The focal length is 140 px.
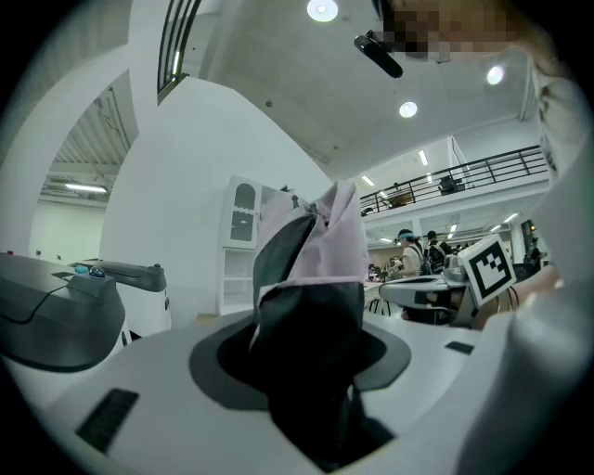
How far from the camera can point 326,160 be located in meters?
5.02

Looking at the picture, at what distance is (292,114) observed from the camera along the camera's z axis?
3.32m

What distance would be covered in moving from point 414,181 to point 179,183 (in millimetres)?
5237

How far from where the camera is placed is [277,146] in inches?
67.78

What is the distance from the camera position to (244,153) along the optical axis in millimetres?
1422

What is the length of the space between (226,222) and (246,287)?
0.66 metres

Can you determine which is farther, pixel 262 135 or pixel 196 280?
pixel 262 135

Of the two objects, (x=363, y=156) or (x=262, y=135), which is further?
(x=363, y=156)

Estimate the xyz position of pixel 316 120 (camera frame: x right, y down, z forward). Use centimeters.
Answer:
(59.2, -356.8, 347.7)

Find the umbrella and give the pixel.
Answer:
(314, 256)

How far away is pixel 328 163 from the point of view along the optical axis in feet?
16.88

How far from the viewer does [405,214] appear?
3.40 metres

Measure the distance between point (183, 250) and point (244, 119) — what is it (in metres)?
1.77

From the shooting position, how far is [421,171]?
384.5cm

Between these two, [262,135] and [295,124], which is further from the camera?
[295,124]

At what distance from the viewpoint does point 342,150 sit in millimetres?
4584

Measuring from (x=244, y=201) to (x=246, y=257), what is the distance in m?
0.54

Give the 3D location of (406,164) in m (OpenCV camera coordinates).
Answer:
(4.129, -2.773, 4.132)
